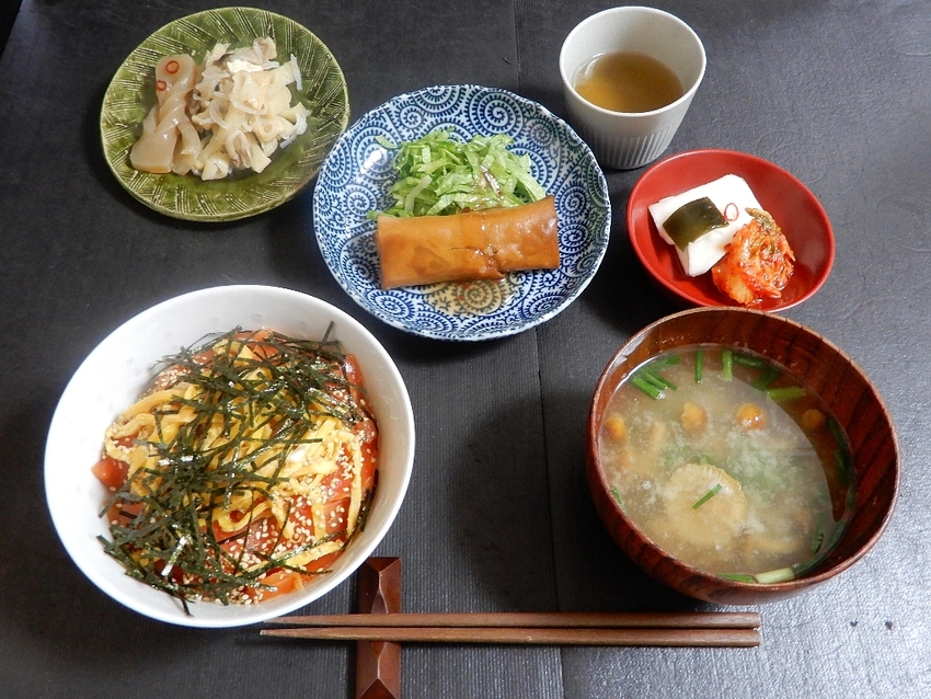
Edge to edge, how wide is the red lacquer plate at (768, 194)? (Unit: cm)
It's about 10.9 centimetres across.
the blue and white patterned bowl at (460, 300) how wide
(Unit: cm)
15.9 centimetres, roughly.
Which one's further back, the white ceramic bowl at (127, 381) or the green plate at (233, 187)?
Farther: the green plate
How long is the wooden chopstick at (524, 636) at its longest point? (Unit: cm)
Roughly 20.3 centimetres.
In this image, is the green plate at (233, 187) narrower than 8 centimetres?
No.
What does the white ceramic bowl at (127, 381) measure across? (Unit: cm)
That'd be about 15.3 centimetres.
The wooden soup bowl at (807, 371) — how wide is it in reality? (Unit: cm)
12.8 centimetres
